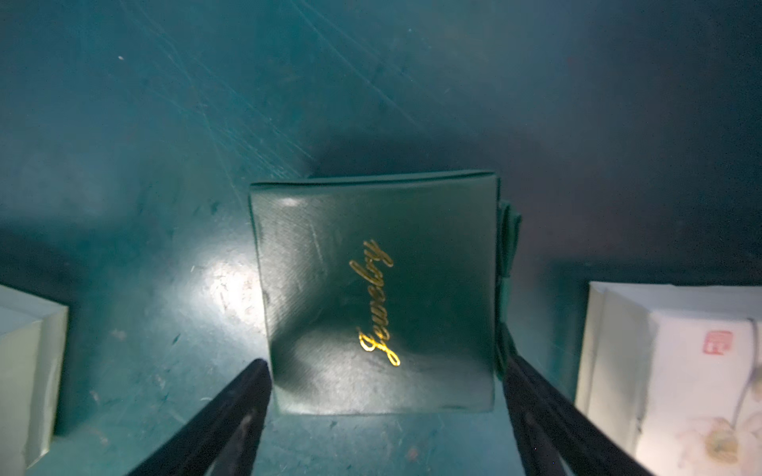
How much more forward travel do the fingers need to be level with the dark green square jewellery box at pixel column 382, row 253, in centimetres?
1.5 cm

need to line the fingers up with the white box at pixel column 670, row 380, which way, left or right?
right

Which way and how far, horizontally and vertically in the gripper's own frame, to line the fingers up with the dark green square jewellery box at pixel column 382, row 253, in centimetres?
left by 0.4 cm and up by 4.1 cm

